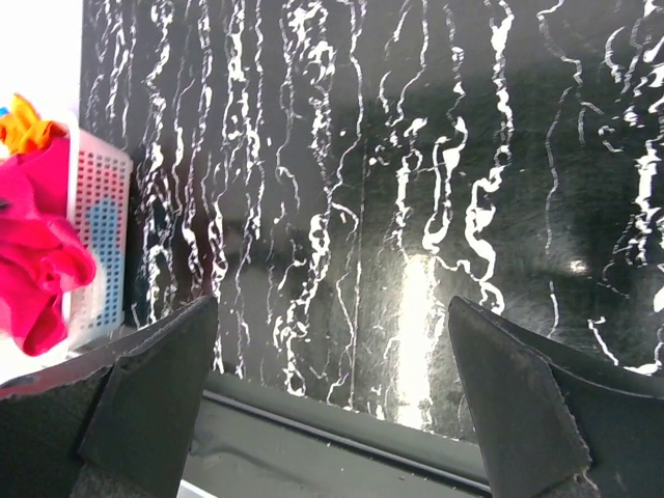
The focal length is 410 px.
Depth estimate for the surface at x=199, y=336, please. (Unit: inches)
about 5 in
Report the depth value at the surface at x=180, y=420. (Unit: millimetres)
about 115 mm
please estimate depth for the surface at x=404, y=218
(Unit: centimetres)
about 39 cm
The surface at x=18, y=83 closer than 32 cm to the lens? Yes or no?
no
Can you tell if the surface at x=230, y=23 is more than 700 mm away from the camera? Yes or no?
no
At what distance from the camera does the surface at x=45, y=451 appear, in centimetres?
about 6 cm
